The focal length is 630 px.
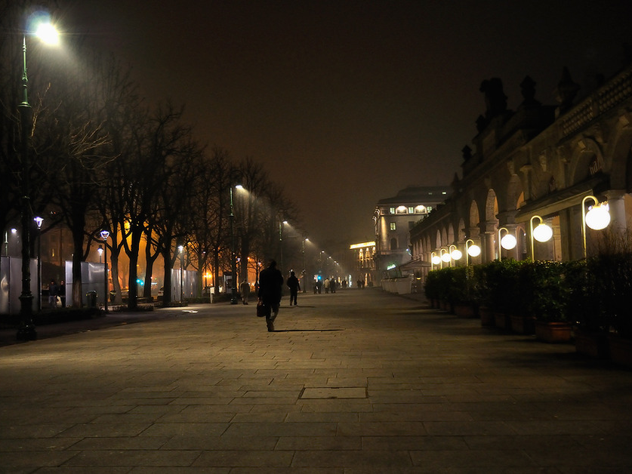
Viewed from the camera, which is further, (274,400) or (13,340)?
(13,340)

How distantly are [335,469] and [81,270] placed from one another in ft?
103

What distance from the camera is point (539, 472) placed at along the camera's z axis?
444 centimetres

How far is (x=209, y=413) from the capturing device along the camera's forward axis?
6.61 m

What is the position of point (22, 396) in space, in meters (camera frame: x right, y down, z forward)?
(-3.70, 2.01, 7.87)

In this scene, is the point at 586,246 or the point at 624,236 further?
the point at 586,246

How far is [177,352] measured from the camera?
1283cm

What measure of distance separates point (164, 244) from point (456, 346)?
29149mm

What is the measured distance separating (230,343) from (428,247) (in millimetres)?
50476

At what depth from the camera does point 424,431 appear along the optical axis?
5713 millimetres

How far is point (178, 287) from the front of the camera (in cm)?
4823

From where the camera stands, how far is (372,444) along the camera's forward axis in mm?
5308

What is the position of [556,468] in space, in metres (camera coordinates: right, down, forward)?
(1.71, 1.65, 4.53)

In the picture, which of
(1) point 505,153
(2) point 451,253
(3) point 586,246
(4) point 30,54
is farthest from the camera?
(2) point 451,253

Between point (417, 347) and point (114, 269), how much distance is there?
2653cm

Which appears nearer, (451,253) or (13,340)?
(13,340)

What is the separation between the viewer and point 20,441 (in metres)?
5.58

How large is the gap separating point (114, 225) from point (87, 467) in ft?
102

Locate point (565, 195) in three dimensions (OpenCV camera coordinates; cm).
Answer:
(861, -142, 2201)

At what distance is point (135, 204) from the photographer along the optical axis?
3517cm

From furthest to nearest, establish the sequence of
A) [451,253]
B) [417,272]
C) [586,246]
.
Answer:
[417,272] → [451,253] → [586,246]

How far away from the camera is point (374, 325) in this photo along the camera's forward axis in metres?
19.1

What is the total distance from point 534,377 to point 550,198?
637 inches
